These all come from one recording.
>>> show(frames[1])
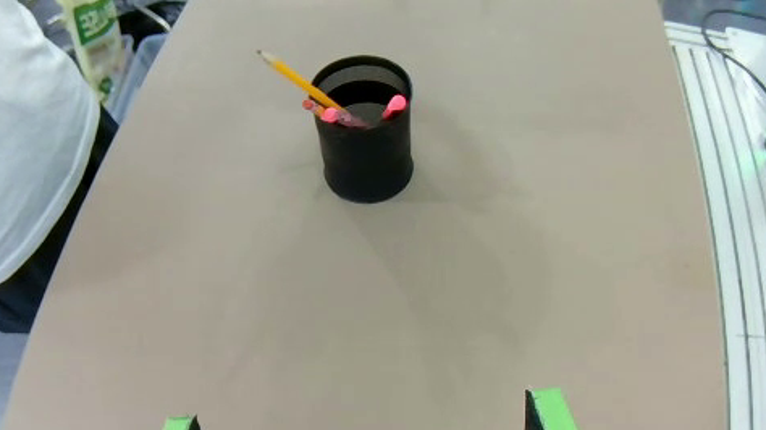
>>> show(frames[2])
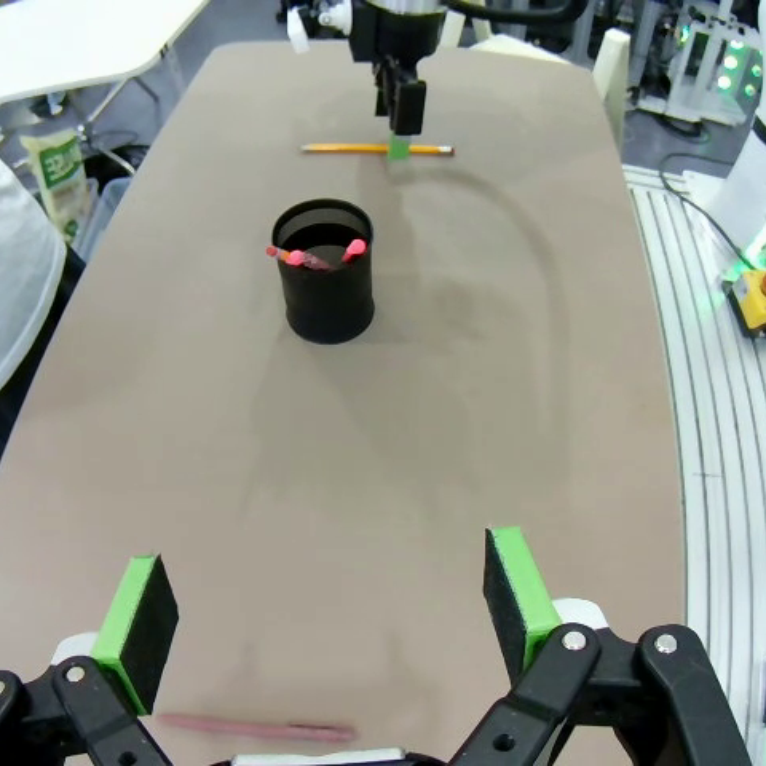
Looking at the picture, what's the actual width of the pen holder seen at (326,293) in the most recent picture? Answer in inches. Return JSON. {"estimate_in": 2.9}
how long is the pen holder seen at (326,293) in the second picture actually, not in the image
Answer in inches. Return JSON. {"estimate_in": 5.0}
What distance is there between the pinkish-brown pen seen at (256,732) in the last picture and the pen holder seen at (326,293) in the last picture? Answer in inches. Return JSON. {"estimate_in": 13.3}
